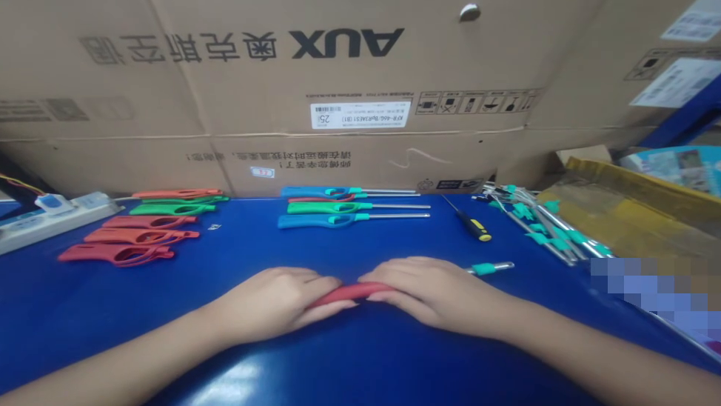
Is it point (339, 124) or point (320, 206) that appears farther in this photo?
point (320, 206)

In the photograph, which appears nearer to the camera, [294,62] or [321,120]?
[294,62]

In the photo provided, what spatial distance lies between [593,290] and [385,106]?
0.44 m

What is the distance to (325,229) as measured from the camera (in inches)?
15.64

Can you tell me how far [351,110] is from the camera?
0.34m

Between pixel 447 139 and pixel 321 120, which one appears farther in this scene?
pixel 447 139

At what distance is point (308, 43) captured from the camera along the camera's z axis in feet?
0.88

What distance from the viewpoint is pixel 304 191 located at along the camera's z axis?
0.44 metres

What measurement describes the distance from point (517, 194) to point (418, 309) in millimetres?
381

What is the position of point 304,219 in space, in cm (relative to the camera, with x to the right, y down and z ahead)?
(-9.7, 3.7, 39.7)

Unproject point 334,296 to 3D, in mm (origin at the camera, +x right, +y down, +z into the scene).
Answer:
(-27, 125, 243)

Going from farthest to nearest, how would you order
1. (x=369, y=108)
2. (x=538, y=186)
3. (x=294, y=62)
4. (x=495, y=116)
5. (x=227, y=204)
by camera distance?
(x=538, y=186) → (x=227, y=204) → (x=495, y=116) → (x=369, y=108) → (x=294, y=62)

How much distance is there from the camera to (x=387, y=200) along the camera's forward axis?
0.49m

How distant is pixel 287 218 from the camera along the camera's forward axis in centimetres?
39.1

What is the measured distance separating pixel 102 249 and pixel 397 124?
19.98 inches

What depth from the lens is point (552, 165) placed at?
52.5 cm

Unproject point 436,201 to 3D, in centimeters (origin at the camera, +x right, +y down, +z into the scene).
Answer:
(14.4, -0.4, 49.3)

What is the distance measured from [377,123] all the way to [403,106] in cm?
4.5

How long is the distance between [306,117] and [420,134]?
186 mm

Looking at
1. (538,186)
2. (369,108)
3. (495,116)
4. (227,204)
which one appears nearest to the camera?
(369,108)

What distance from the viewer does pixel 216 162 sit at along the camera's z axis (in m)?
0.39

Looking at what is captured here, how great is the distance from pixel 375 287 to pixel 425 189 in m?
0.32

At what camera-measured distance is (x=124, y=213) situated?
1.261 feet
